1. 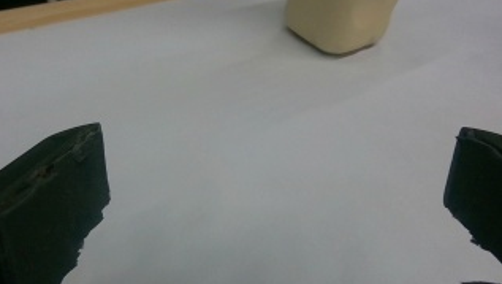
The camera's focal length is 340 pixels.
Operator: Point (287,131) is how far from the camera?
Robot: 245 millimetres.
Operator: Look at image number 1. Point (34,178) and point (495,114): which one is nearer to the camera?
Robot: Point (34,178).
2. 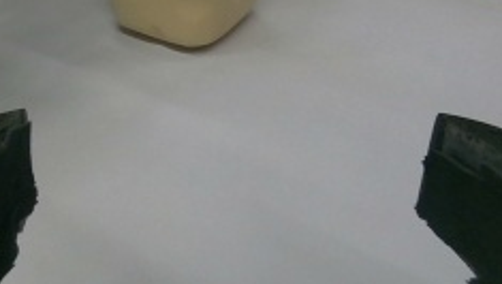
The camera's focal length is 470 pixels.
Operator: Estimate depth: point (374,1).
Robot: 352 millimetres.
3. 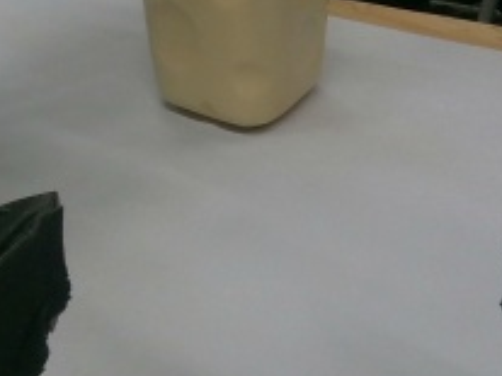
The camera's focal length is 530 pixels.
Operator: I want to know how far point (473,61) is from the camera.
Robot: 362 millimetres.
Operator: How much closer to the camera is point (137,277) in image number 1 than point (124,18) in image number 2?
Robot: 125 millimetres.
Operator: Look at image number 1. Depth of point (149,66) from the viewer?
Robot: 285 millimetres.
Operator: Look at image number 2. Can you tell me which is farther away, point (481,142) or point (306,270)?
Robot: Point (306,270).
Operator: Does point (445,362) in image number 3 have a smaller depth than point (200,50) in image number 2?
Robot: Yes.
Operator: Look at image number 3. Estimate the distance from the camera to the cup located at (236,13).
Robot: 248 millimetres.
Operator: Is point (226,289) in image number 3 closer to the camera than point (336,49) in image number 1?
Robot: Yes.
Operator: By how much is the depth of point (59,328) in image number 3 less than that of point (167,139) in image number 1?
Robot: 36 millimetres.
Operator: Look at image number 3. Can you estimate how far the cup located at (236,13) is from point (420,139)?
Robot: 120 millimetres.
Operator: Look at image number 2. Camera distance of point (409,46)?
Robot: 306 millimetres.
